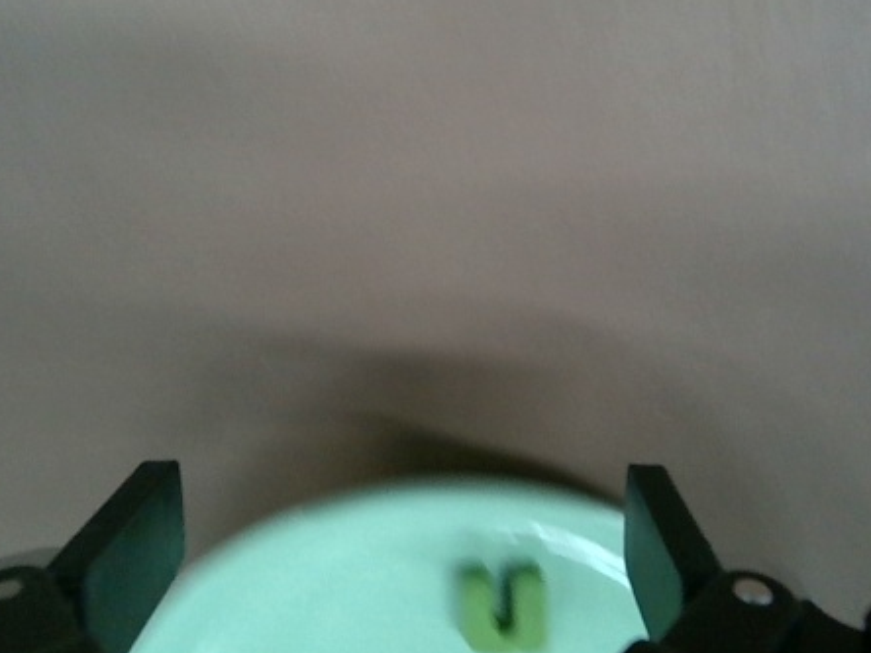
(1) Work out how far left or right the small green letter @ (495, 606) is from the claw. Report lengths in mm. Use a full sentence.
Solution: The horizontal offset in the image from the tool tip to the small green letter @ (495, 606) is 22 millimetres to the right.
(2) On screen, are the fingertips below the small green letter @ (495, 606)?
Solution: No.
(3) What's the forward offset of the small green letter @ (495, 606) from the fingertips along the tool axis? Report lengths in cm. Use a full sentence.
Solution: In the pointing direction, the distance still to close between the jaws and the small green letter @ (495, 606) is 3.9 centimetres.
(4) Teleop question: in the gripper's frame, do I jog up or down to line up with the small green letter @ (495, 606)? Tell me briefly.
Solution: Go down.
